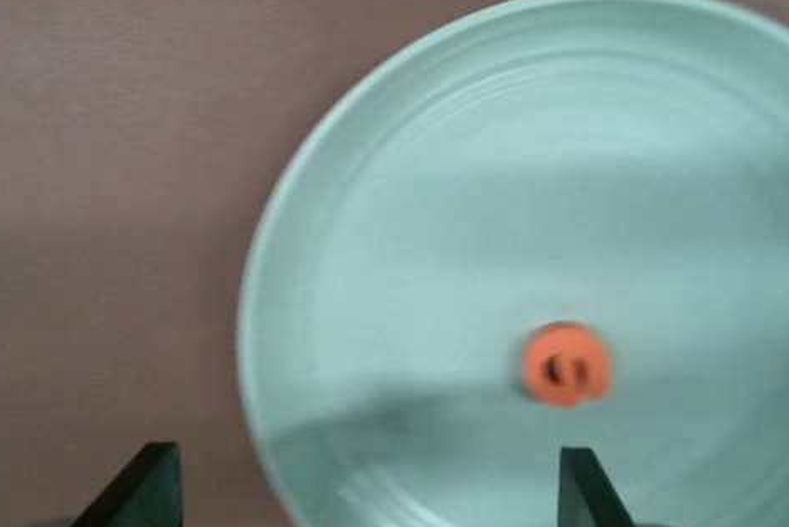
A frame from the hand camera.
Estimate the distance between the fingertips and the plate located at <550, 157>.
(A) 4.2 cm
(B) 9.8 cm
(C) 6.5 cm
(B)
